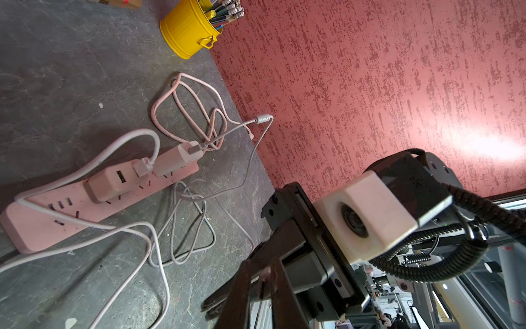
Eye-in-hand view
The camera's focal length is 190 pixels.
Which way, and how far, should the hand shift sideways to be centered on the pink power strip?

left by 7.5 inches

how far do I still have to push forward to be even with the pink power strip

2.3 inches

